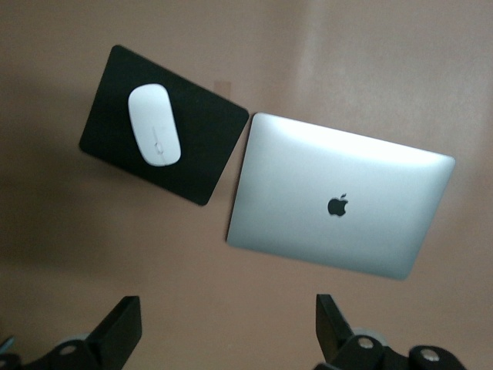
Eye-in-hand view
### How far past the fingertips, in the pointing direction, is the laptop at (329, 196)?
Approx. 11.4 inches.

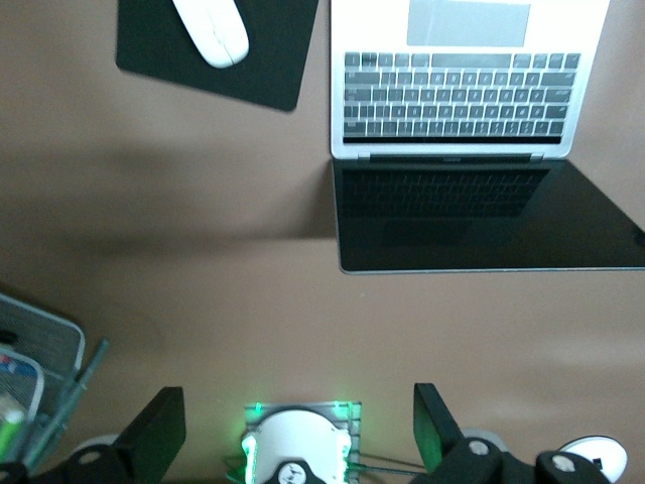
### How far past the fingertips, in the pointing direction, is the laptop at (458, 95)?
Approx. 12.4 inches.

